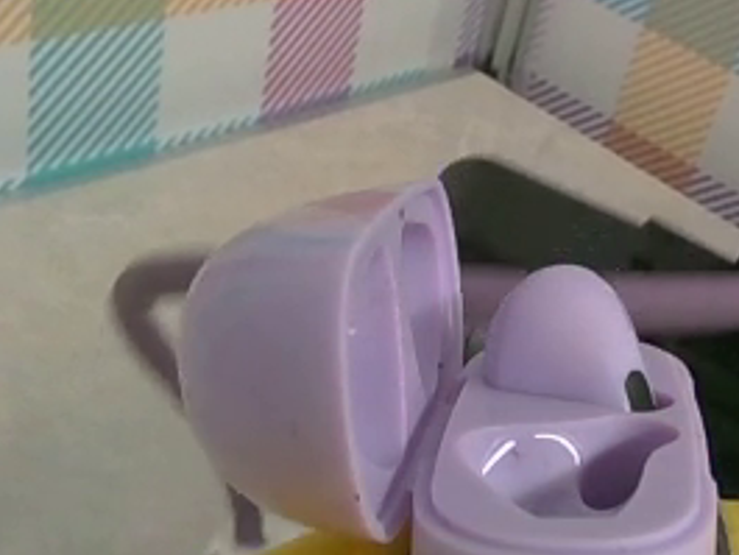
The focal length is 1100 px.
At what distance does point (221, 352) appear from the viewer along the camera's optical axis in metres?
0.073

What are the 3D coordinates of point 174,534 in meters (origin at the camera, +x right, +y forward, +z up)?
(-0.078, 0.484, -0.104)

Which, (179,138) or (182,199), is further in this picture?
(179,138)

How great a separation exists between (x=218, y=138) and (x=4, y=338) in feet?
0.825

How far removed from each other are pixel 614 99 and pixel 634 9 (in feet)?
0.261

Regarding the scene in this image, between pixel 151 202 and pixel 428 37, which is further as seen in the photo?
pixel 428 37

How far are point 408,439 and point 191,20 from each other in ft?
2.186

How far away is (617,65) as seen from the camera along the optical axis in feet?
2.927

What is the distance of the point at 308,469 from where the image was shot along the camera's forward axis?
0.234ft

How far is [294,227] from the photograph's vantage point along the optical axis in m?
0.076

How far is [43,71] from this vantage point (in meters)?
0.656

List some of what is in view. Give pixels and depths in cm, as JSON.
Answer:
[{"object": "lid", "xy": [308, 361], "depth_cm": 6.9}]

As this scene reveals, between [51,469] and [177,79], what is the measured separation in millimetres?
311

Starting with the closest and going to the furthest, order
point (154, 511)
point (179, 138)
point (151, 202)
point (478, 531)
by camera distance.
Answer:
point (478, 531), point (154, 511), point (151, 202), point (179, 138)

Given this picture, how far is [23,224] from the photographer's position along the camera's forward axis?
0.636m

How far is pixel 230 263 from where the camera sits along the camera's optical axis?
75mm

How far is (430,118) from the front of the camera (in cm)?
82.0

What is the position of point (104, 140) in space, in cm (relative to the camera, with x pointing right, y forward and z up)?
(-16.3, 71.7, 8.7)
